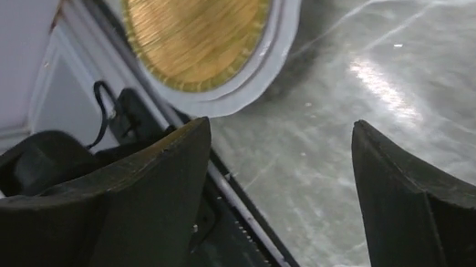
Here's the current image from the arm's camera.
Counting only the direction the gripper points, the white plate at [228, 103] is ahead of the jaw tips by 9.8 centimetres.
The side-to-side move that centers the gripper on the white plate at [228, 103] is 4.8 centimetres to the left.
